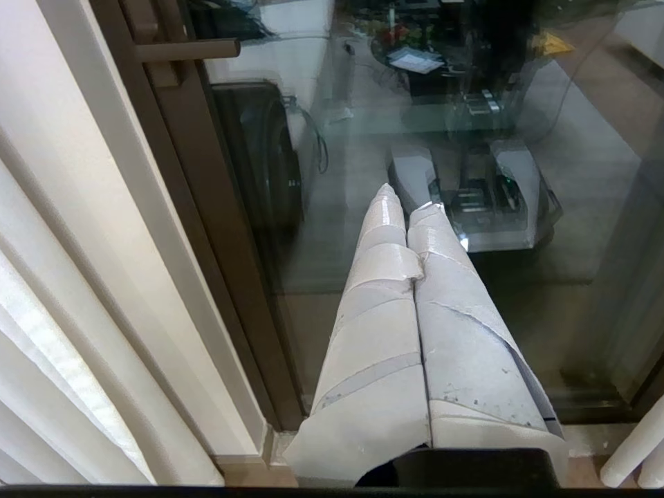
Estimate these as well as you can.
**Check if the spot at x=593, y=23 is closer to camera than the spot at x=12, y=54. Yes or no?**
No

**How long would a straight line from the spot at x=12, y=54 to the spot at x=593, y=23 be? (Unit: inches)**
23.7 inches

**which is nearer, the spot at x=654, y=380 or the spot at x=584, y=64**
The spot at x=584, y=64

